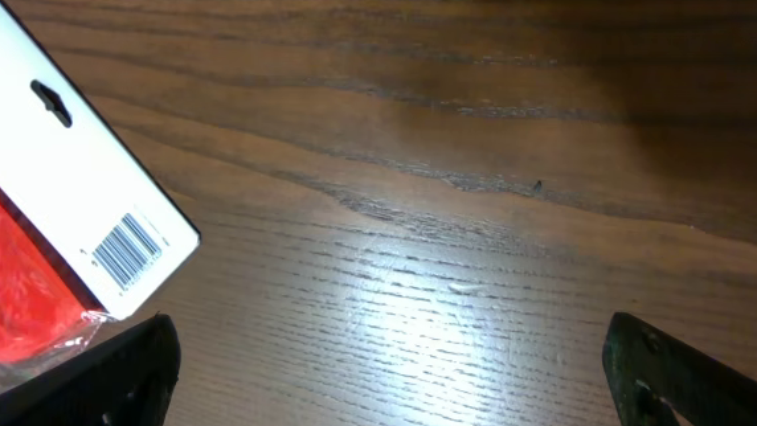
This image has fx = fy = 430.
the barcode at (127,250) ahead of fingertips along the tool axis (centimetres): 9.9
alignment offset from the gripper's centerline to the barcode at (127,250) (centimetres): left 12.1, down 3.6
